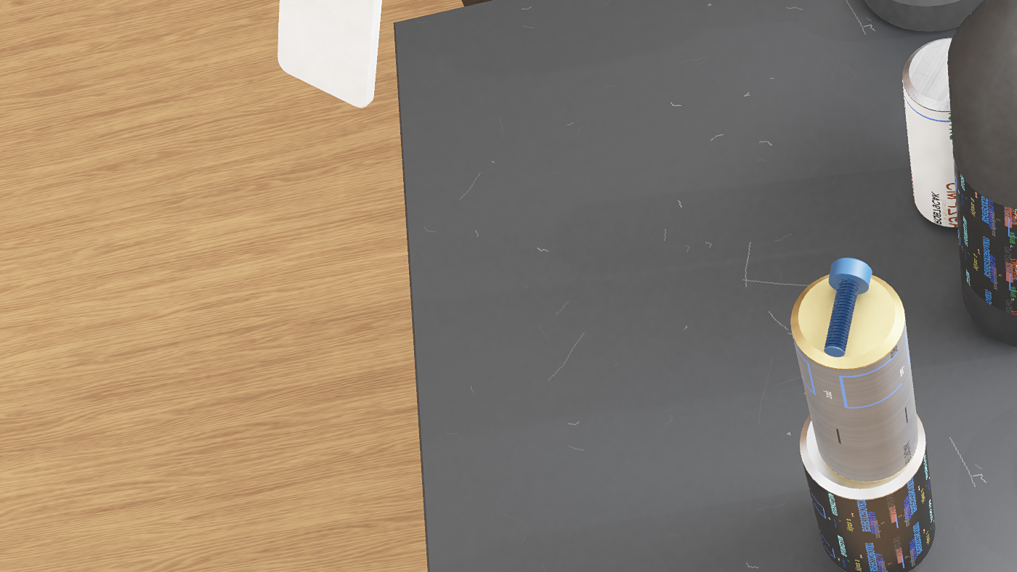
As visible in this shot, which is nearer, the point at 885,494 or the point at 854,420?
the point at 854,420

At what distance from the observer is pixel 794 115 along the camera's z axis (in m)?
1.239

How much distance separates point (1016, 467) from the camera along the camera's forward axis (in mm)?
1074

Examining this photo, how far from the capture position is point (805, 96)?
1.245 meters

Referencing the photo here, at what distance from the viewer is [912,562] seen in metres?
1.044

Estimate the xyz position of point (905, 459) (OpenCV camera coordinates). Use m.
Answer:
(0.205, 0.090, 0.948)

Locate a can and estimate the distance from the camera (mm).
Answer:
(858, 382), 862 mm

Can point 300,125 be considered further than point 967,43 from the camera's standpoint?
Yes

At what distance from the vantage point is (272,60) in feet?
7.808

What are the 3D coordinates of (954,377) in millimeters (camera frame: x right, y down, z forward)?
(271, 56, 1112)

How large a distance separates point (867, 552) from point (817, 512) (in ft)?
0.119

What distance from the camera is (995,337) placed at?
43.96 inches

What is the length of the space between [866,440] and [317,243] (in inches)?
53.76

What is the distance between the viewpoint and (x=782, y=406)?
113.0 centimetres

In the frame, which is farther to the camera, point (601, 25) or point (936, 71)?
point (601, 25)

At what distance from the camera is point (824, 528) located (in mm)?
1026

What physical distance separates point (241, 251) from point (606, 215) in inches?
42.19

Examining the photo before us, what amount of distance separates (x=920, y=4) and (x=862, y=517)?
1.324ft
